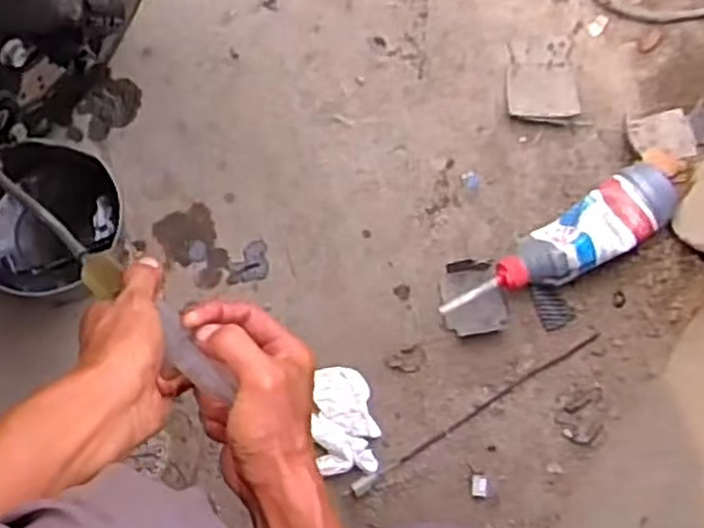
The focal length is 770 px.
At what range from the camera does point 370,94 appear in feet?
2.617

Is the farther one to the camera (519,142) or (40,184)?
(519,142)

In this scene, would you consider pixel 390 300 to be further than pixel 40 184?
Yes

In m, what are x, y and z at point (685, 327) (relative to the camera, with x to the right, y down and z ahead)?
(0.318, 0.064, 0.780)

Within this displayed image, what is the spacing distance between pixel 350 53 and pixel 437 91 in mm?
95

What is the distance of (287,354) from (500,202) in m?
0.383

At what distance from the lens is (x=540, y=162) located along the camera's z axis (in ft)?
2.670

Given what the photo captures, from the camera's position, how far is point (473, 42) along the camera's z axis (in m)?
0.821

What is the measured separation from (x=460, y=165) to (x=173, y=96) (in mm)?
294

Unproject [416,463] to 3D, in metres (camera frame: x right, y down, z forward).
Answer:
(0.063, 0.198, 0.756)

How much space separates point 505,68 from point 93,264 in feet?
1.553

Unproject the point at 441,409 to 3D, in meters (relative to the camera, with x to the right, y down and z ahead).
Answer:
(0.088, 0.146, 0.771)

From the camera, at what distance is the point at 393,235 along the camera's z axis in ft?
2.581

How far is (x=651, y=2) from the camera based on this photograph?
0.843 meters

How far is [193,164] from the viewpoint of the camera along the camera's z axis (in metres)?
0.756

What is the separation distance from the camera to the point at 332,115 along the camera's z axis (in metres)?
0.789

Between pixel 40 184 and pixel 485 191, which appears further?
pixel 485 191

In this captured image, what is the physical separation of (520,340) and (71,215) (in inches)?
17.98

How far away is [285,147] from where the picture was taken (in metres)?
0.778

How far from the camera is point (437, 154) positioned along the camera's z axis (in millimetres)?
804

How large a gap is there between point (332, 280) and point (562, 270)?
215 millimetres
